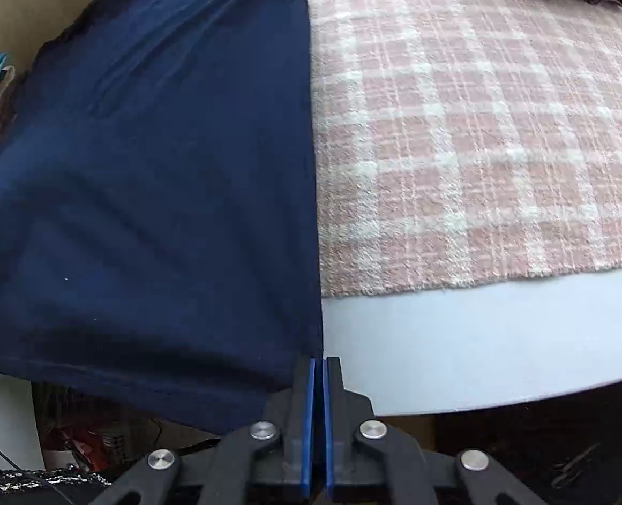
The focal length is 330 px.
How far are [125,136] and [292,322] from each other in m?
0.172

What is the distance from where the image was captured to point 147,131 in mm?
195

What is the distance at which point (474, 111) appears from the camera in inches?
6.43

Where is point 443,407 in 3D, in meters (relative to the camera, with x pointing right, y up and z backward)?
(0.064, -0.073, -0.135)

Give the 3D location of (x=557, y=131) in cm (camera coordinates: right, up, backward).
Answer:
(14.5, 7.6, -14.5)

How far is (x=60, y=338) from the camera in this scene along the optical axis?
141mm

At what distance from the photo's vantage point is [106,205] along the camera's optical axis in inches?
6.82

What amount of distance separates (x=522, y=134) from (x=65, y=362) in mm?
291

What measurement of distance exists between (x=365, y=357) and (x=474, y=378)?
55mm

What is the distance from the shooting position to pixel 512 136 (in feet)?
0.503

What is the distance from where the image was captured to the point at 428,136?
0.168 metres

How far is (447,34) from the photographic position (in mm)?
182

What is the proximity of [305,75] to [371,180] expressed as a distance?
0.281 feet

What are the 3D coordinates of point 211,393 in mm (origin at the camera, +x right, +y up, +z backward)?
(-47, -65, -140)

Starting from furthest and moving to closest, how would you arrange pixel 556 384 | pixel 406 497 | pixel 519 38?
pixel 519 38
pixel 556 384
pixel 406 497

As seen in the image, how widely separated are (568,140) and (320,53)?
0.574 feet

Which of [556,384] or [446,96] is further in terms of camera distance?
[446,96]

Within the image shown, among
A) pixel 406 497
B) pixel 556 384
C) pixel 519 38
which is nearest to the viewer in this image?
pixel 406 497

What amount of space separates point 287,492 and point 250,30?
10.94 inches

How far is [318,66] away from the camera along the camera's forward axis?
8.00 inches

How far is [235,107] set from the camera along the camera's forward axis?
191mm

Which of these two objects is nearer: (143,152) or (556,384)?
(556,384)

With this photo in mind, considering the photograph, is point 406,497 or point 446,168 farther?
point 446,168
